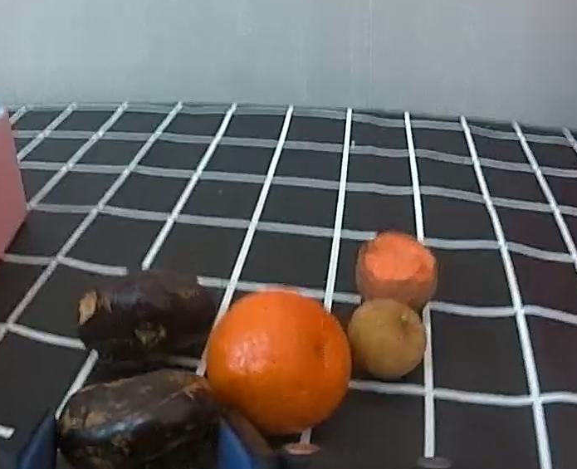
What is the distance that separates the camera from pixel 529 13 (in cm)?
39.8

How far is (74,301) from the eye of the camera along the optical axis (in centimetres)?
23.3

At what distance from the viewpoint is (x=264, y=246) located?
0.27 m

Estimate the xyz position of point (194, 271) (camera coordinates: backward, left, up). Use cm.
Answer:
(-25.5, 3.9, -1.5)

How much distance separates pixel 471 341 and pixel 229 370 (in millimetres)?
101

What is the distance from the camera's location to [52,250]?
0.27 metres

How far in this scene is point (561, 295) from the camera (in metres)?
0.25

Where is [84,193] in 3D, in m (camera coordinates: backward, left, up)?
(-0.310, 0.106, 0.022)

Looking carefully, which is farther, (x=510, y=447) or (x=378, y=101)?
(x=378, y=101)

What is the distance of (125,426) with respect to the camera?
11.8 centimetres

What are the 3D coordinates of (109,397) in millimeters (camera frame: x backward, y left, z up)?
(-125, 38, -35)

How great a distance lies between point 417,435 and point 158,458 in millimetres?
93

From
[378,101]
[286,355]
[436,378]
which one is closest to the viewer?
[286,355]

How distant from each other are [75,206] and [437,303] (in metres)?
0.18

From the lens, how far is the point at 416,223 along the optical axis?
0.29m

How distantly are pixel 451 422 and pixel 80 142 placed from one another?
28.5 cm

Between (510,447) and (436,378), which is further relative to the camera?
(436,378)

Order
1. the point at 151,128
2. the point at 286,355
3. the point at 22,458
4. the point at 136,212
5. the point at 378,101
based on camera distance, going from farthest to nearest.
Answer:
1. the point at 378,101
2. the point at 151,128
3. the point at 136,212
4. the point at 286,355
5. the point at 22,458

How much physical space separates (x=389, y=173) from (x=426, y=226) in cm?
5.4

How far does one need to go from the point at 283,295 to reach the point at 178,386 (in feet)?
0.19

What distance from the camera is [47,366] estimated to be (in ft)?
0.66

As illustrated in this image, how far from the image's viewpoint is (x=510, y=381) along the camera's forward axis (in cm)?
20.4

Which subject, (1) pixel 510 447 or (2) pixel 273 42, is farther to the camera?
(2) pixel 273 42
